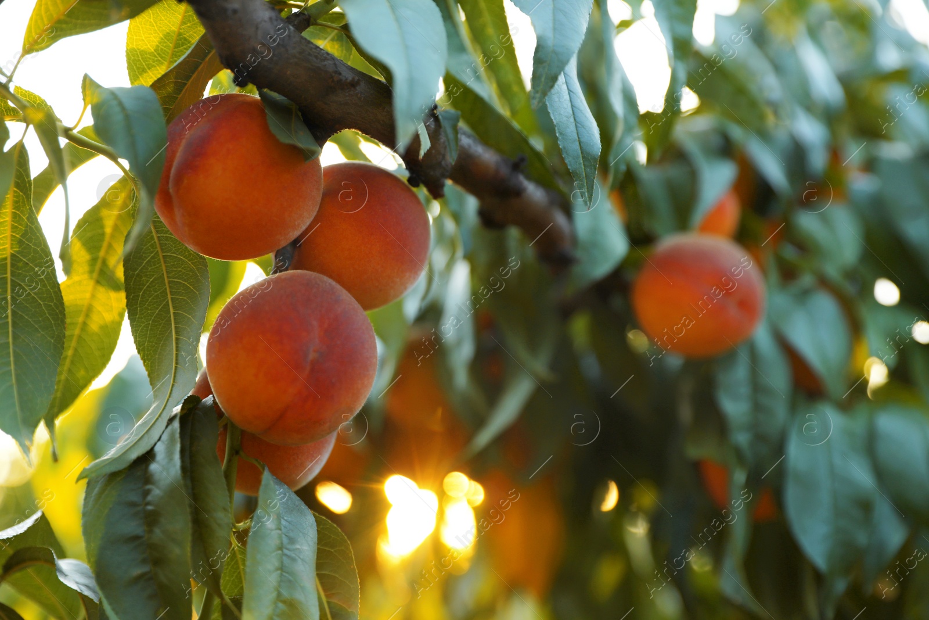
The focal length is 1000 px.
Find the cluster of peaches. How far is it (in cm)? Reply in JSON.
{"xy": [297, 308], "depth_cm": 42.4}
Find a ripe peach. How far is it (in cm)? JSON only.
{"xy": [292, 357], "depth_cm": 42.5}
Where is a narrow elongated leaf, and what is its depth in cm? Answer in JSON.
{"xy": [161, 332], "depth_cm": 42.9}
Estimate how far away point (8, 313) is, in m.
0.419
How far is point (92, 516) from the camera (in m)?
0.402
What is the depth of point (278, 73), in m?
0.394
